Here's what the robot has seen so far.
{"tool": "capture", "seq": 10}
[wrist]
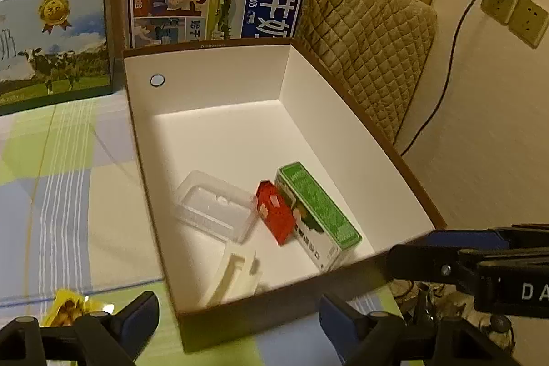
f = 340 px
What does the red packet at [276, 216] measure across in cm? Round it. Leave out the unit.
3
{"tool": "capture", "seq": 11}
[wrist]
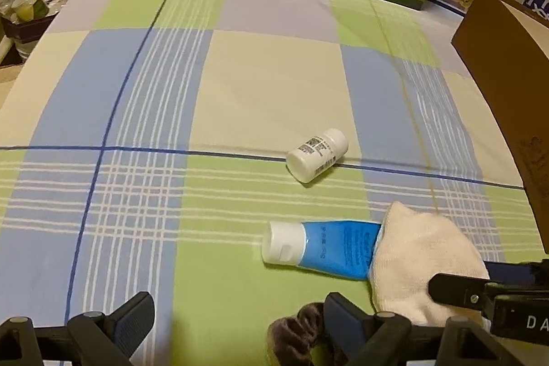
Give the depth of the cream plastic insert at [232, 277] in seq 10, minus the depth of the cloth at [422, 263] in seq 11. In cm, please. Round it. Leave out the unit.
13
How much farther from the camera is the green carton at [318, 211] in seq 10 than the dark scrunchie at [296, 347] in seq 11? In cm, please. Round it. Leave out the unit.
16
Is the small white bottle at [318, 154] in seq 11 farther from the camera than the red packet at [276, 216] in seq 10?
No
